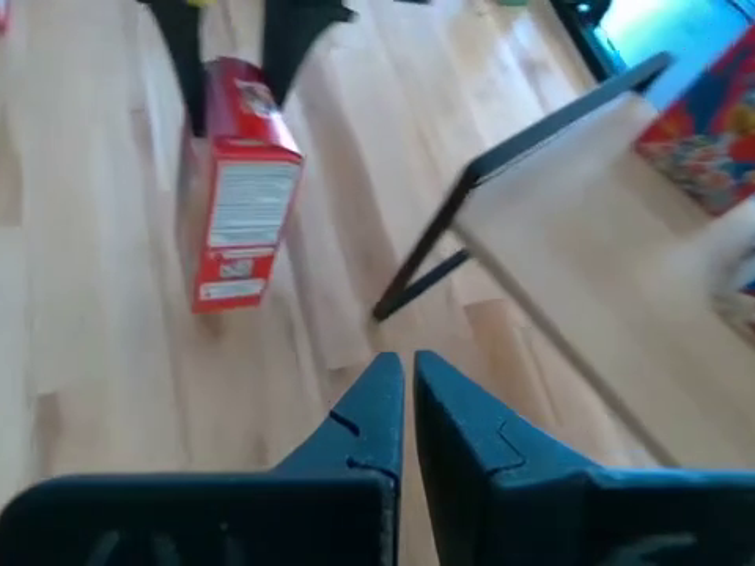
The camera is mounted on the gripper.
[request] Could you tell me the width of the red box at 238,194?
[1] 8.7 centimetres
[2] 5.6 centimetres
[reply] 2
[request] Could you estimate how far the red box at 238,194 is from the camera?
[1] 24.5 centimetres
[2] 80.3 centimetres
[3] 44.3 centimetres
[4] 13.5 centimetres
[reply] 1
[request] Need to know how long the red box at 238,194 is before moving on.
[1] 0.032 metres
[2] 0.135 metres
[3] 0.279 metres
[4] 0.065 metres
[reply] 2
